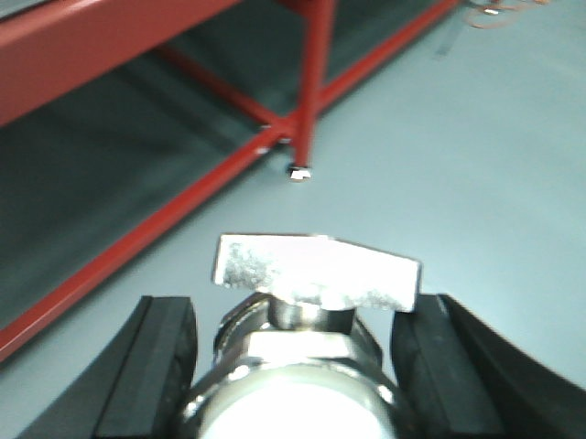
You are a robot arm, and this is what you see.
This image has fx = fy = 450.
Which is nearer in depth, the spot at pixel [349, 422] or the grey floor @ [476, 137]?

the spot at pixel [349, 422]

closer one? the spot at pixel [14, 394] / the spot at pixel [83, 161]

the spot at pixel [14, 394]

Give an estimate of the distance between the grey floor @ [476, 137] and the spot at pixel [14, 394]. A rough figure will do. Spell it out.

one thousand five hundred fifty-one millimetres

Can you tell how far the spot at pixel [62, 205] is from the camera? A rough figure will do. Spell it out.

one thousand three hundred seventy millimetres

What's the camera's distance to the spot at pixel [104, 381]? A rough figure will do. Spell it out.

ninety-two millimetres

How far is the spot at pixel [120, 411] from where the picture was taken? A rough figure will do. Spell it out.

eighty-four millimetres

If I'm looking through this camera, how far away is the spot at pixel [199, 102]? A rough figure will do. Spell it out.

one thousand six hundred seventy-two millimetres

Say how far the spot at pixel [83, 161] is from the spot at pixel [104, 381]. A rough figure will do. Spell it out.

one thousand five hundred forty-one millimetres

